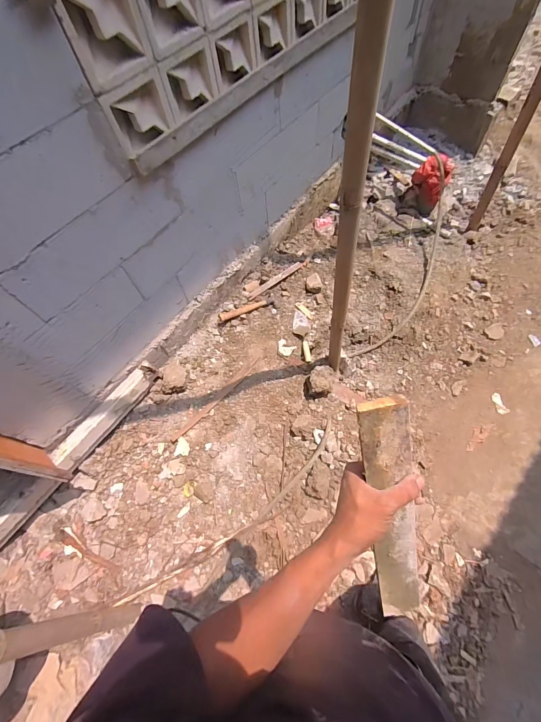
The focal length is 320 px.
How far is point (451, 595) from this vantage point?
1.131 meters

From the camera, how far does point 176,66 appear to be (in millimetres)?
893

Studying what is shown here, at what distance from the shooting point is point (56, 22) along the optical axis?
65.0cm

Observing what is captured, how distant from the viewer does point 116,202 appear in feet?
3.126

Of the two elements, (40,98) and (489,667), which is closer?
(40,98)

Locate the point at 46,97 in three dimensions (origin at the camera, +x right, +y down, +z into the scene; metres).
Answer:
(-0.490, -0.576, 0.707)

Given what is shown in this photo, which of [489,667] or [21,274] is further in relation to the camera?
[489,667]

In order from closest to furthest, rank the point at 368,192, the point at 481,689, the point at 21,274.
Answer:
the point at 21,274 < the point at 481,689 < the point at 368,192

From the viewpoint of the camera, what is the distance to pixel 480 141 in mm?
2083

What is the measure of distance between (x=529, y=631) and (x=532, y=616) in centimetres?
4.4

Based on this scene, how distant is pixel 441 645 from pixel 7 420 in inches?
62.34

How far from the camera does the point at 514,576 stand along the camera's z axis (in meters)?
1.126

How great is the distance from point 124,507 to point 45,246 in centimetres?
99.1

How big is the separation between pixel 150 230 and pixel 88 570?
1.274 m

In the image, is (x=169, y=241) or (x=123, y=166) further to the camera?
(x=169, y=241)

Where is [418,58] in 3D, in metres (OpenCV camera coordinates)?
(0.890, -1.822, 1.948)

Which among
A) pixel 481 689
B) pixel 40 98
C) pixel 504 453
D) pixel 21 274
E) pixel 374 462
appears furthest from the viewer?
pixel 504 453

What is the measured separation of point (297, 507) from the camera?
1290 mm

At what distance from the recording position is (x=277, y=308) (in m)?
1.700

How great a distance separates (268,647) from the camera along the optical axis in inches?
13.61

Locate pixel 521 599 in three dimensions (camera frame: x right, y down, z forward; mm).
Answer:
(844, 802, 1088)

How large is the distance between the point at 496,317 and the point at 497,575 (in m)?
1.159

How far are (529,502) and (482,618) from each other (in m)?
0.457
